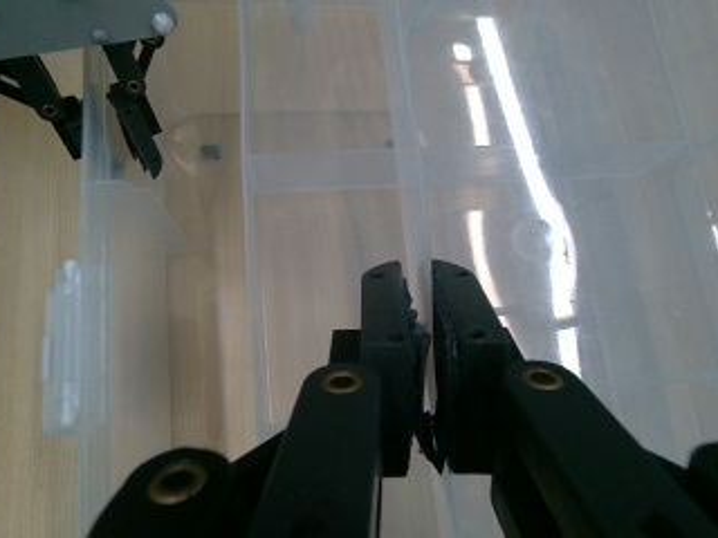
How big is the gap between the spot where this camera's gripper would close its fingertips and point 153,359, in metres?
0.21

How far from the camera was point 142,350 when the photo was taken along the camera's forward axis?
0.28 metres

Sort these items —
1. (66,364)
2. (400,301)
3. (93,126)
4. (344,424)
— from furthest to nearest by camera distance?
(93,126), (66,364), (400,301), (344,424)

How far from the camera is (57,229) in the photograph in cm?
28.9

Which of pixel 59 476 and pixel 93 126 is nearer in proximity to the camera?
pixel 93 126

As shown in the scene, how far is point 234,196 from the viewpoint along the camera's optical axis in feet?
1.01

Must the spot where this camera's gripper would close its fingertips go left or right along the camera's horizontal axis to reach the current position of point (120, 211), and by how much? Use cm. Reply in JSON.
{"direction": "left", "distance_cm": 11.7}

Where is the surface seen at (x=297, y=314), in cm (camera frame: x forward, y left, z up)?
(28.9, 3.6, -2.7)

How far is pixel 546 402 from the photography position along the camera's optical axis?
6.5cm

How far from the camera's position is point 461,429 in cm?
8.0

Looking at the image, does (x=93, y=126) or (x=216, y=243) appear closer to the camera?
(x=93, y=126)

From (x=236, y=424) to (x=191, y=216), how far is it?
0.416ft

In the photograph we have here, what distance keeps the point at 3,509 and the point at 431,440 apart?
0.27 metres

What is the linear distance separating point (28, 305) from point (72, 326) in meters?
0.12

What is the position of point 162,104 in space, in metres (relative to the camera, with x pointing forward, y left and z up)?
(0.317, 0.126, 0.106)

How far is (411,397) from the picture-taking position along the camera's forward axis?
0.08 metres

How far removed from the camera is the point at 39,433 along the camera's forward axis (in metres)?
0.26

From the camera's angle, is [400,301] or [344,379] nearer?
[344,379]

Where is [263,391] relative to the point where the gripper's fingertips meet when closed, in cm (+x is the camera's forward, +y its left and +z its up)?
(16.6, 6.6, -6.3)

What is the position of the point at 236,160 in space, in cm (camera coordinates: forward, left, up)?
(31.3, 7.8, 6.9)

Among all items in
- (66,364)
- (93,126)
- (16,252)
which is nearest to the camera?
(66,364)

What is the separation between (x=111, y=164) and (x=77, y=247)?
9.5 cm

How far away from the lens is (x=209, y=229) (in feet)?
0.99

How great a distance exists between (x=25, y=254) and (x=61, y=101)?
0.12 metres

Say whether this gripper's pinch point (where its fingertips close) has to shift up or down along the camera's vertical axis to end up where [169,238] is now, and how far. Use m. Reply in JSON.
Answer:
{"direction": "up", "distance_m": 0.025}

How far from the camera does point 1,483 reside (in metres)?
0.25

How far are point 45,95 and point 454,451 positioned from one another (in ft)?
0.70
